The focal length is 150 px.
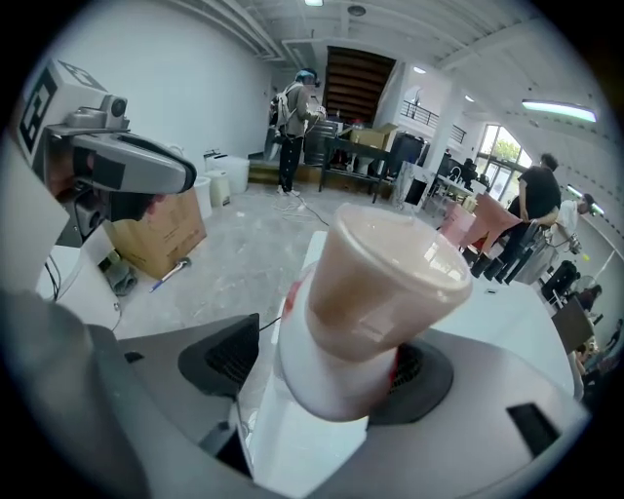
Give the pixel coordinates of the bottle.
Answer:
[361,313]

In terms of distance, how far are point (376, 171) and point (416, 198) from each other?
953mm

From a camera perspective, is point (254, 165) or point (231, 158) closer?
point (231, 158)

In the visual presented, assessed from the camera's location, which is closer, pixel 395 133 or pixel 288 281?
pixel 288 281

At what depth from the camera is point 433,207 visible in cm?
258.8

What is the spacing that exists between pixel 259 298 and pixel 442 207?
360.7cm

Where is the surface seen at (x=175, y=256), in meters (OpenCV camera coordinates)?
(-0.997, 0.076, 0.840)

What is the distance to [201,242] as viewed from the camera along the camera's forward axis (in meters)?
1.116

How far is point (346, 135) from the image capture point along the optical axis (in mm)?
2217

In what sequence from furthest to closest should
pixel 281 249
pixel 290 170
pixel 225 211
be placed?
pixel 290 170 > pixel 225 211 > pixel 281 249

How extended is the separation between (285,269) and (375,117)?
448.1 cm

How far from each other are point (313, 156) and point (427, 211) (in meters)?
2.585

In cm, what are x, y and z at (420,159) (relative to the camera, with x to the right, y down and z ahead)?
(218.8, -176.1, 232.5)

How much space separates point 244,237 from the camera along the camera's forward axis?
1.258 metres

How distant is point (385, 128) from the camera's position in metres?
2.074

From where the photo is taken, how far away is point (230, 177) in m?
1.768

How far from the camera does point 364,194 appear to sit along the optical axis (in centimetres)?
263.0

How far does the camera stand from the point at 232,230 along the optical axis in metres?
1.309
